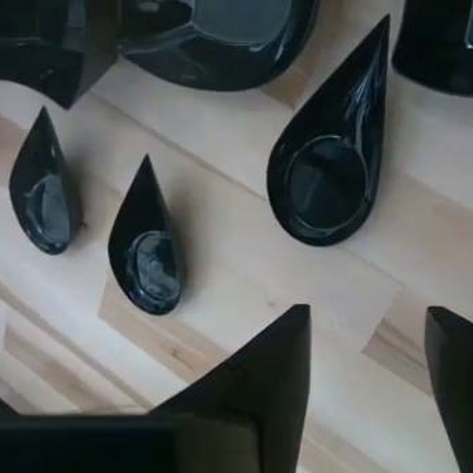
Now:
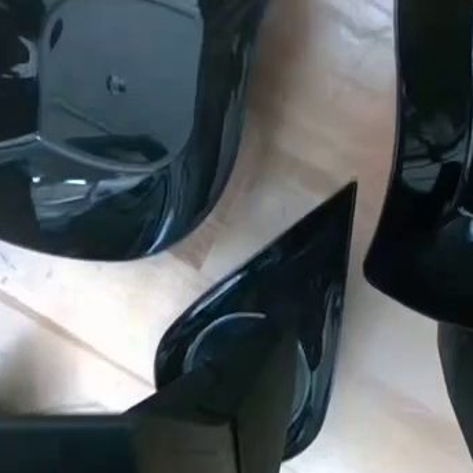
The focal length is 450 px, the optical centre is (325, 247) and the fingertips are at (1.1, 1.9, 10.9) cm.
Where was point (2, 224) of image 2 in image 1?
[180, 76]
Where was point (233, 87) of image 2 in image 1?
out of view
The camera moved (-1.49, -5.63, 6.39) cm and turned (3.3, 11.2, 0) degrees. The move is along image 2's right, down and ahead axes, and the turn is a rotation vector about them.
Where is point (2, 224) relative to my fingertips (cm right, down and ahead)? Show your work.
Same point in image 1: (180, 76)
Lens distortion: small
Corrected for the turn = (180, 76) rotated by (-3.3, -11.2, 0) degrees = (79, 92)
Disparity in y = 92 − 224 = -132 px
Pixels from centre = 92 − 247 = -155 px
Depth = (focal length × move down − pixels from centre × move ahead) ÷ disparity = (450 × (-5.63) − (-155) × 6.39) ÷ (-132) = (-2533.5 − (-990.45)) ÷ (-132) = -1543.05 ÷ (-132) = 11.7 cm
Right of the camera = (x − centre x) × depth ÷ focal length = (2 − 325) × 11.7 ÷ 450 = -8.4 cm
Down from the camera = (y − centre y) × depth ÷ focal length = (224 − 247) × 11.7 ÷ 450 = -0.6 cm
From the fingertips = (right, down, depth) − fingertips = (-8.4, -0.6, 11.7) − (1.1, 1.9, 10.9) = (-9.5, -2.5, 0.8) cm
Between the fingers? no
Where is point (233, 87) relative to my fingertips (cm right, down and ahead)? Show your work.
Same point in image 1: out of view, so can't triangulate
Estimated depth ≈ 11.1 cm
Right of the camera = (x − centre x) × depth ÷ focal length = (233 − 325) × 11.1 ÷ 450 = -2.3 cm
Down from the camera = (y − centre y) × depth ÷ focal length = (87 − 247) × 11.1 ÷ 450 = -3.9 cm
From the fingertips = (right, down, depth) − fingertips = (-2.3, -3.9, 11.1) − (1.1, 1.9, 10.9) = (-3.4, -5.8, 0.2) cm
Between the fingers? no
